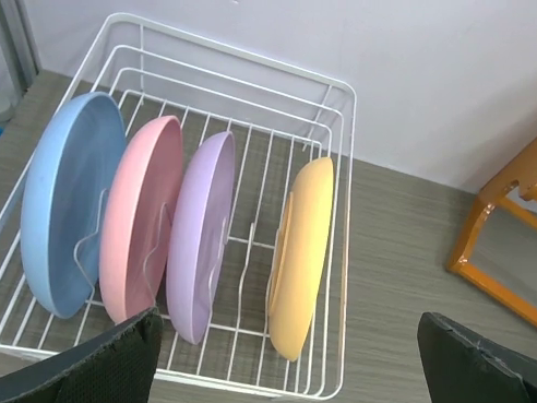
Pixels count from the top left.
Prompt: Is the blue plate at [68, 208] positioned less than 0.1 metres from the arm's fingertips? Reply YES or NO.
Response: NO

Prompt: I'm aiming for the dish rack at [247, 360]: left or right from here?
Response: left

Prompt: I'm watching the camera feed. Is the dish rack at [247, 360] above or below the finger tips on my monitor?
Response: below

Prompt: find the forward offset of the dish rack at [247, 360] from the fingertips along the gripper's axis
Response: 137 millimetres

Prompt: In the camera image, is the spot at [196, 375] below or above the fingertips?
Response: below

